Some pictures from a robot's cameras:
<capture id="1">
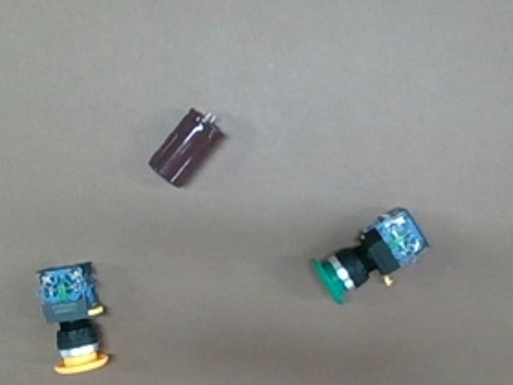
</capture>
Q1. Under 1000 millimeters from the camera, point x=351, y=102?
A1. yes

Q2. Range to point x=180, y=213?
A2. 531 millimeters

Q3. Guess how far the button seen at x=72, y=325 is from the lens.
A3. 518 millimeters

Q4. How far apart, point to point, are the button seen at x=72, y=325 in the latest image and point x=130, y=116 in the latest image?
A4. 159 millimeters

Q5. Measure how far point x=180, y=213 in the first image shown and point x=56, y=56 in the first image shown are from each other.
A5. 146 millimeters

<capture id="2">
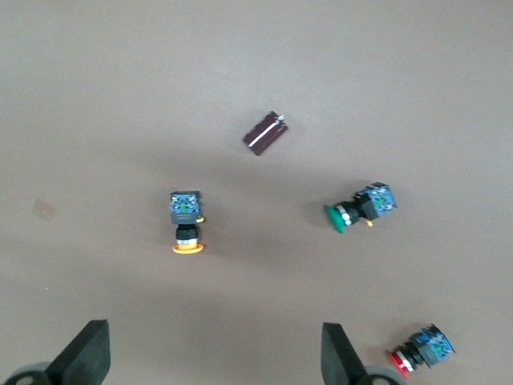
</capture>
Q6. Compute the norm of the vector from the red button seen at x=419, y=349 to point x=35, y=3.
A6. 663 millimeters

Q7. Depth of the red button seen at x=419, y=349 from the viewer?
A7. 485 millimeters

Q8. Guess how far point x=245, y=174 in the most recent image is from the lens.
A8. 471 millimeters

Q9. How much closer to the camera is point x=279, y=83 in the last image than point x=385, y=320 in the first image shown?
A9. 77 millimeters

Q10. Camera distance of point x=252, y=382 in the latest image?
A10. 528 millimeters

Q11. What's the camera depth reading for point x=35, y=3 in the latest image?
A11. 434 millimeters

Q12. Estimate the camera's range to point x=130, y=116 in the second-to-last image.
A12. 529 millimeters

